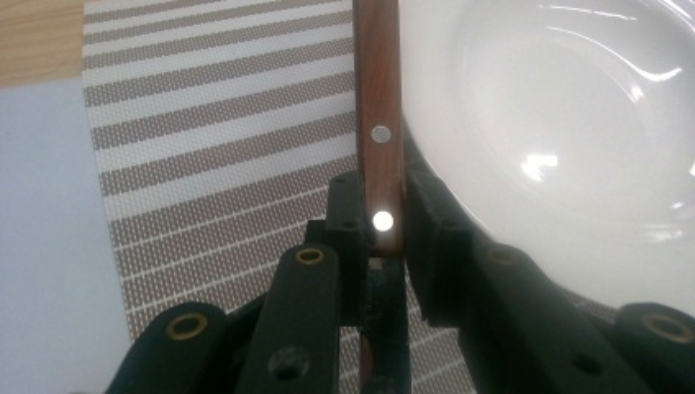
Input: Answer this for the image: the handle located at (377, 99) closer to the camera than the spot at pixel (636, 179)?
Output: yes
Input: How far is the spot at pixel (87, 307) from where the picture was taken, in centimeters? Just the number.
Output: 13.6
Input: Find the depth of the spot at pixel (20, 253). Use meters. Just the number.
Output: 0.140
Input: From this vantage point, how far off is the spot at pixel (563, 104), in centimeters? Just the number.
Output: 19.2
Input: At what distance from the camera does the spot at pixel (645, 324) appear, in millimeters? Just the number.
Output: 59
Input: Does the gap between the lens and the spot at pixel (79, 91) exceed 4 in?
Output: yes
